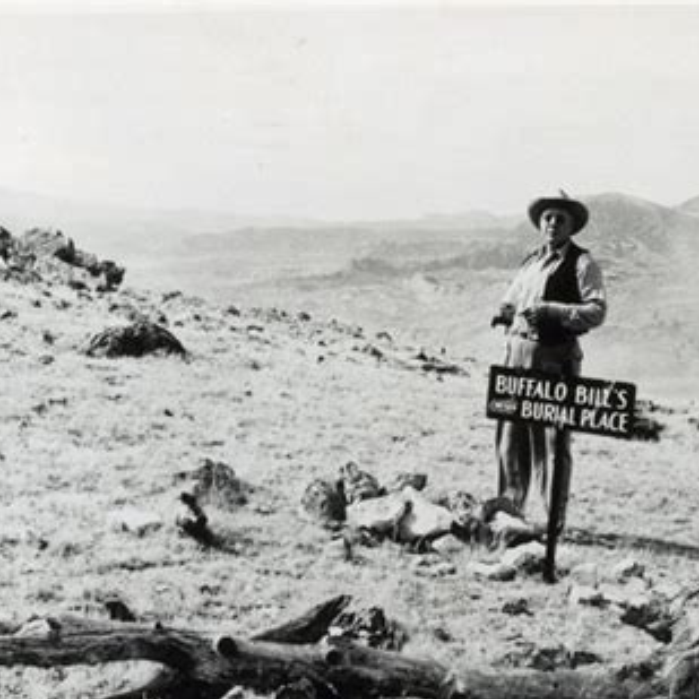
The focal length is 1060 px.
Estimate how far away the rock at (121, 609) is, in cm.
530.9
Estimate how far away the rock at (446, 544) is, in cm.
821.9
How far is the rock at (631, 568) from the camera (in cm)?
795.7
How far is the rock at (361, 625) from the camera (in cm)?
532.4
